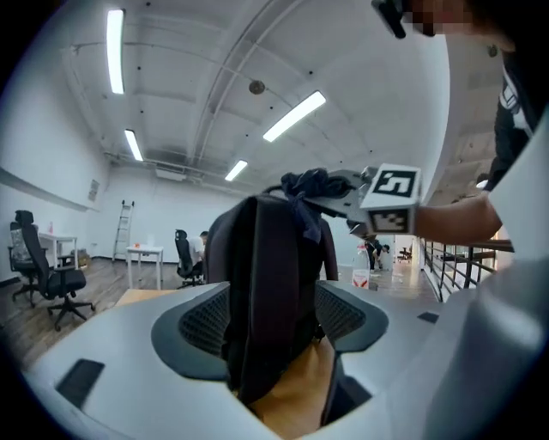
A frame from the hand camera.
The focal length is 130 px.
Looking at this photo, what's the depth of the surface at (213, 164)?
A) 116.3 ft
B) 27.4 ft
C) 56.5 ft
D) 13.3 ft
D)
At what distance from the camera does the surface at (193, 125) appear?
A) 5.0 ft
B) 10.6 ft
C) 3.5 ft
D) 7.3 ft
D)
Which one's further back, the surface at (248, 297) or the surface at (287, 196)?
A) the surface at (287, 196)
B) the surface at (248, 297)
A)
